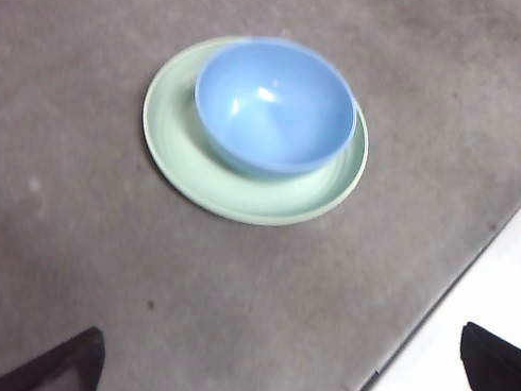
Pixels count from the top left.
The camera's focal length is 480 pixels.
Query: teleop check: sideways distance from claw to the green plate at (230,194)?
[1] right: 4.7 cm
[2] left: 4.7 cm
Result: 2
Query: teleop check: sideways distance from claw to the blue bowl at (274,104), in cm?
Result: Left: 1.0 cm
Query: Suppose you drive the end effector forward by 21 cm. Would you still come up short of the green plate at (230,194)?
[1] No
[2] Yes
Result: 2
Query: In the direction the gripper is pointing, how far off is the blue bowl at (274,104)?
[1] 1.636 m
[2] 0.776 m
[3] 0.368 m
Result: 3
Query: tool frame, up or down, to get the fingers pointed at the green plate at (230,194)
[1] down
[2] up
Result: 1
